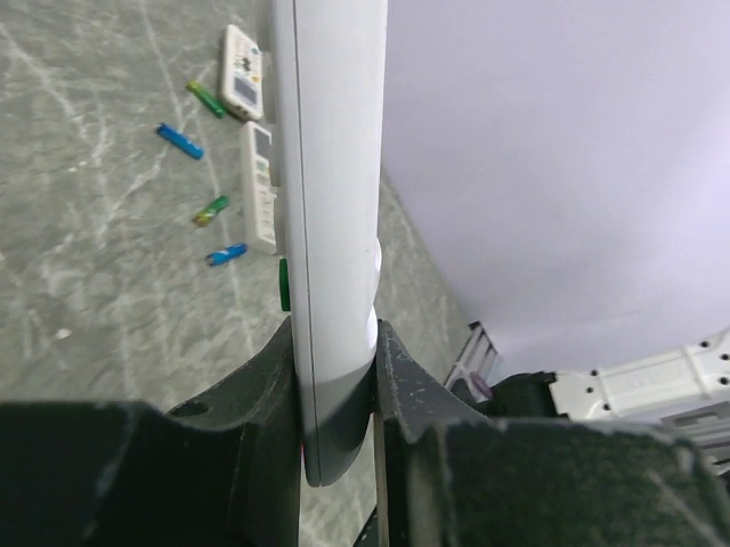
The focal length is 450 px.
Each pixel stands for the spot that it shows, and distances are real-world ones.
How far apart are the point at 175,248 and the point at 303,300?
0.987 ft

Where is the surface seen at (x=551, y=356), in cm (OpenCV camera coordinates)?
(33.3, 14.1, 78.7)

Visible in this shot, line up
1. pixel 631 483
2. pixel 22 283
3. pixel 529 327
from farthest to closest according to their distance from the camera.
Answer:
pixel 529 327
pixel 22 283
pixel 631 483

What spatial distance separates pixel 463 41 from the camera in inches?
27.63

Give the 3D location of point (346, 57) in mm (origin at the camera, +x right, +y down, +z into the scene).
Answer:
(-3, -32, 64)

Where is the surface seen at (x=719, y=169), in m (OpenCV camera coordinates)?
(0.494, -0.149, 0.613)

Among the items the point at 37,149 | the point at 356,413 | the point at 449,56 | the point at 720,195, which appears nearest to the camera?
the point at 356,413

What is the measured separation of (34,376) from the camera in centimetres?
24.3

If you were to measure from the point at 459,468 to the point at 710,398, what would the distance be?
0.500m

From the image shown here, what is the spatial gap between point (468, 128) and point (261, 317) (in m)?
0.510

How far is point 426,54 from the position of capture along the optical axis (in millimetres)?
730

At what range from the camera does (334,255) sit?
8.2 centimetres

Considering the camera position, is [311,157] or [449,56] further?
[449,56]

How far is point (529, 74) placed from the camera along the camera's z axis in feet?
2.218

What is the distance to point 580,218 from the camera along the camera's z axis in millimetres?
702

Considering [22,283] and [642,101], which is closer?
[22,283]

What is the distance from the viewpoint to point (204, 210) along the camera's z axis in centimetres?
38.5

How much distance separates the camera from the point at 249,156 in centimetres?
45.3

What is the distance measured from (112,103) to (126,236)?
124 mm

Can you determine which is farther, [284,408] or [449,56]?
[449,56]

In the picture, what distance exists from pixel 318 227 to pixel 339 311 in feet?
0.063

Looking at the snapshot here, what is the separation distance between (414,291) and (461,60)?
378mm

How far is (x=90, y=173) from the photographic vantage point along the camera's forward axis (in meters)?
0.320
